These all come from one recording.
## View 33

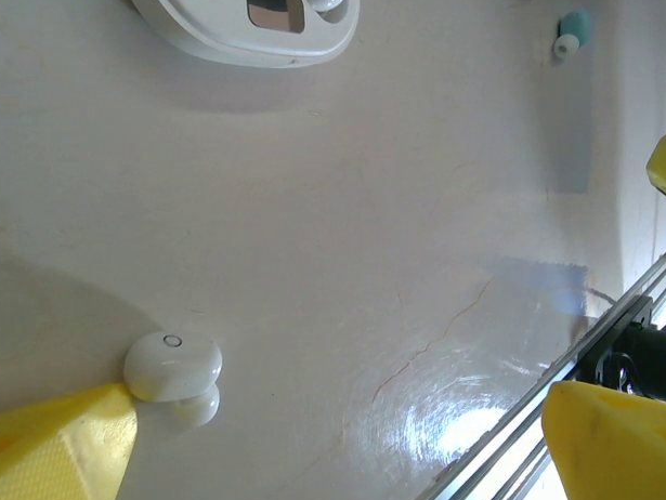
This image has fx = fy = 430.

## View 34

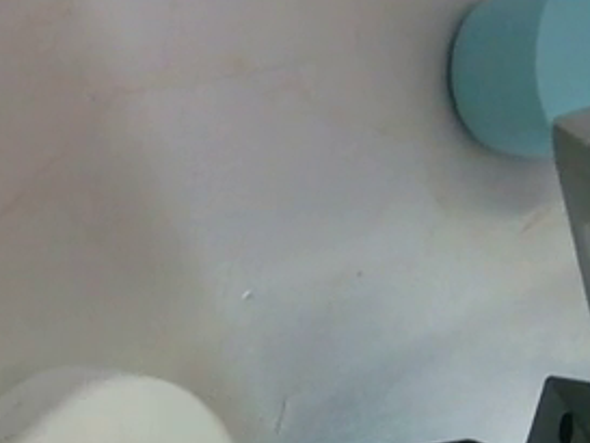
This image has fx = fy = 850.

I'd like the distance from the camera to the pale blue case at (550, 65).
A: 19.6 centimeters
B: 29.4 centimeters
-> A
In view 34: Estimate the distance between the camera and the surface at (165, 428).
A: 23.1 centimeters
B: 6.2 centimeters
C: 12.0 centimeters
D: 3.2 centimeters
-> C
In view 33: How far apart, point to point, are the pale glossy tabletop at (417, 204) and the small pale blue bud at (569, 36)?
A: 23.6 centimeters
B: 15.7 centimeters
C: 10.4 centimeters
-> B
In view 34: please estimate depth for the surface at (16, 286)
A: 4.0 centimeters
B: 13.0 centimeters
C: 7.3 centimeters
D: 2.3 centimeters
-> B
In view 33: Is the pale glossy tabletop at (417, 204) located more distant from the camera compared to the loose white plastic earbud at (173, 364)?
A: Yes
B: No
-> A
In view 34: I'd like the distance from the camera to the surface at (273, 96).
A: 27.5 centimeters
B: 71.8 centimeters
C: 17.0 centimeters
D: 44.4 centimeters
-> C
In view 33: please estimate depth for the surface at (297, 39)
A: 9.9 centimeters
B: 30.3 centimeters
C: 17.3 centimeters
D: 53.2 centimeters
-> A
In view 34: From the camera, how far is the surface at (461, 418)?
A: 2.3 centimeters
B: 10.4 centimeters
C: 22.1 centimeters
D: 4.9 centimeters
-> C
